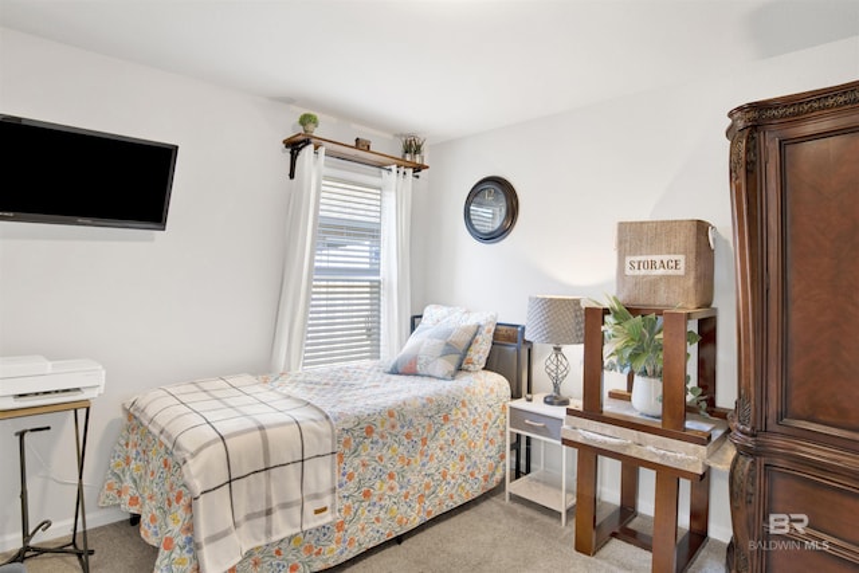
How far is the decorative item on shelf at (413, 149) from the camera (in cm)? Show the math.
Endpoints: (414, 134), (414, 162)
Real size ≈ 22.1 cm
Size in the image = 162 - 134 = 28 px
Focal length ≈ 470 px
Depth = focal length × real size / size in the image = 470 × 22.1 / 28 = 371.0 cm
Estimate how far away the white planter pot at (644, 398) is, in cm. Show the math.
Endpoints: (646, 376), (646, 416)
Real size ≈ 19.2 cm
Size in the image = 416 - 376 = 40 px
Depth = focal length × real size / size in the image = 470 × 19.2 / 40 = 225.6 cm
